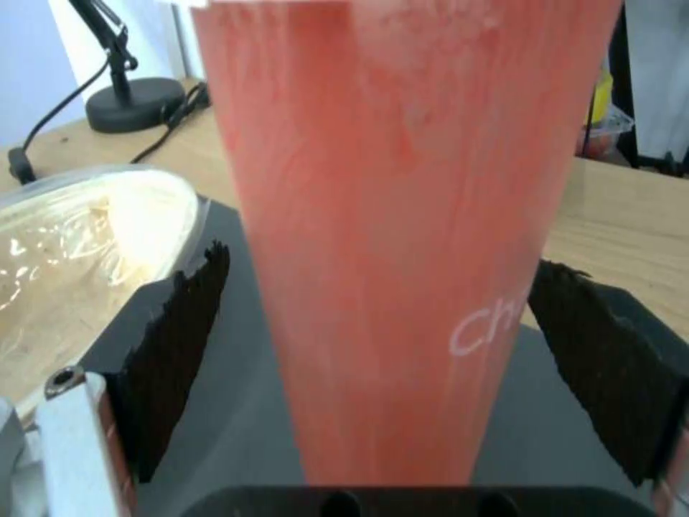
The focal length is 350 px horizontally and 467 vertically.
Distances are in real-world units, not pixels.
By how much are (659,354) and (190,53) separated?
805mm

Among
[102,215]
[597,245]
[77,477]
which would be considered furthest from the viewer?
[597,245]

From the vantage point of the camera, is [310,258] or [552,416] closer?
[310,258]

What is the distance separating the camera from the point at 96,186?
247 mm

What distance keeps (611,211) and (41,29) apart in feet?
3.758

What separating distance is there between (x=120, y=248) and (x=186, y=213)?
67mm

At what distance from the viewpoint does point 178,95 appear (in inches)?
22.00

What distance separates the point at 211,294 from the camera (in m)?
0.109

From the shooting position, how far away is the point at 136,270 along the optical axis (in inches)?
9.58

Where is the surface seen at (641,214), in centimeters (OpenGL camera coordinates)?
(28.2, 3.0, -32.9)

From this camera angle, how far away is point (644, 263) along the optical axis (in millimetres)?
282

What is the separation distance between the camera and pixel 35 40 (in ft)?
2.656

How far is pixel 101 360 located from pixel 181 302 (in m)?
0.022

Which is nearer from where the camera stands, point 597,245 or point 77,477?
point 77,477

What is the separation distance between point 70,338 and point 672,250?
1.504 feet

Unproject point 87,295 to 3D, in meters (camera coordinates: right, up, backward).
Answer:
(-0.181, -0.020, -0.243)

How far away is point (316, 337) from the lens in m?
0.071

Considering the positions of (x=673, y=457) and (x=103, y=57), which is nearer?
(x=673, y=457)

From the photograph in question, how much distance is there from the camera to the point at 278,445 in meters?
0.192

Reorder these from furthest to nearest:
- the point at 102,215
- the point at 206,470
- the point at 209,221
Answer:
the point at 209,221, the point at 102,215, the point at 206,470

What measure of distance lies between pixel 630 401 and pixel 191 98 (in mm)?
615

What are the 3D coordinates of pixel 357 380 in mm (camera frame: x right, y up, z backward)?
(2, -19, -73)

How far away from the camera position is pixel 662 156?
1.972 metres
